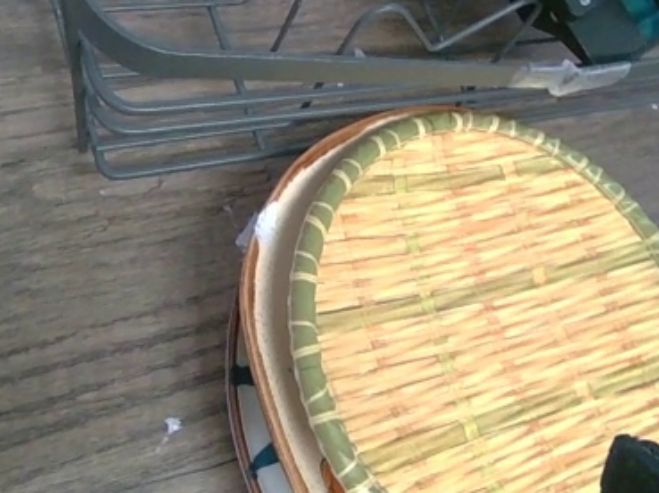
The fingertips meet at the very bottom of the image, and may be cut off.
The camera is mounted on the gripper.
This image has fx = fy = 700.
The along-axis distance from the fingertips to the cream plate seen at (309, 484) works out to 0.08 meters.
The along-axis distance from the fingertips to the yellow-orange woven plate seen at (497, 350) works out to 0.14 meters.
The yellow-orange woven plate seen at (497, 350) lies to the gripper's right.
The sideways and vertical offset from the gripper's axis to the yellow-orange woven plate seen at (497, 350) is 0.08 meters right and 0.08 meters down.
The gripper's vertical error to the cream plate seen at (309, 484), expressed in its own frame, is 0.08 meters down.
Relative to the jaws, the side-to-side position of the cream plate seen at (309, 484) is 0.01 meters right.
